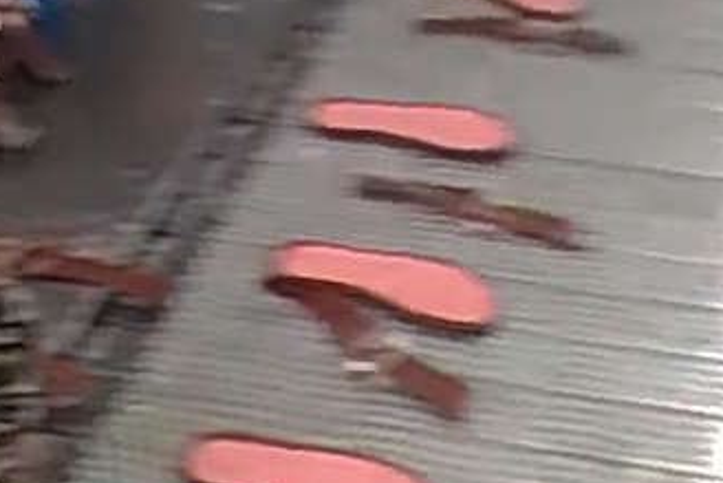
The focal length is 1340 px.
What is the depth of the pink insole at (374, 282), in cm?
122.7
